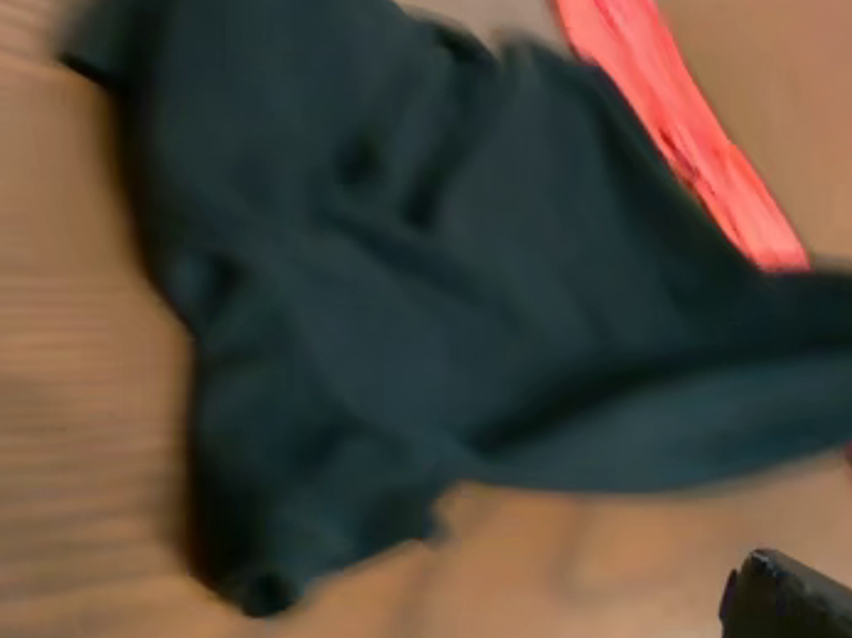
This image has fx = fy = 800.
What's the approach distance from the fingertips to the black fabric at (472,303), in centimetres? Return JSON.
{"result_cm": 26.3}
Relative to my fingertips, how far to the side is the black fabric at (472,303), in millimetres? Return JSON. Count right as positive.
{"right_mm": 57}
